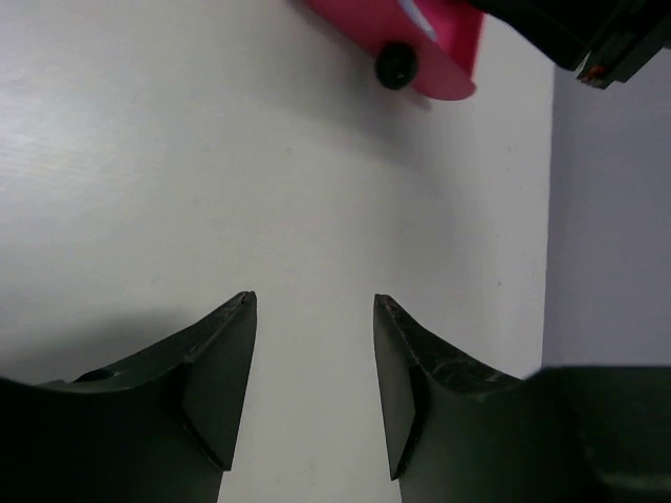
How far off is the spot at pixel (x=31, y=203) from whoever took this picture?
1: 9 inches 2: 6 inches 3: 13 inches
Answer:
2
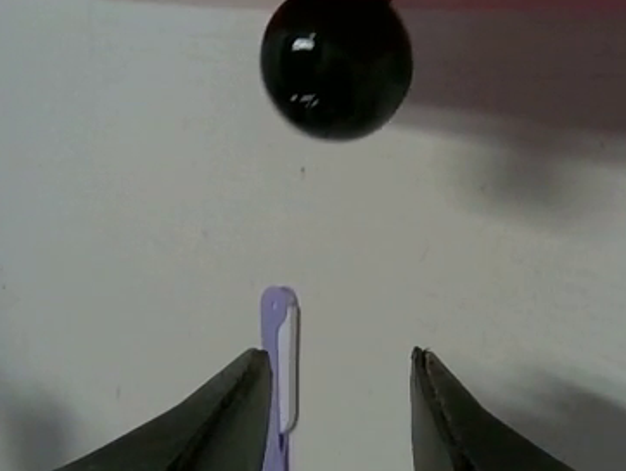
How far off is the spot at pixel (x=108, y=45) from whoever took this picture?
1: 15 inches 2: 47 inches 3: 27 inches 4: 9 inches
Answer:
1
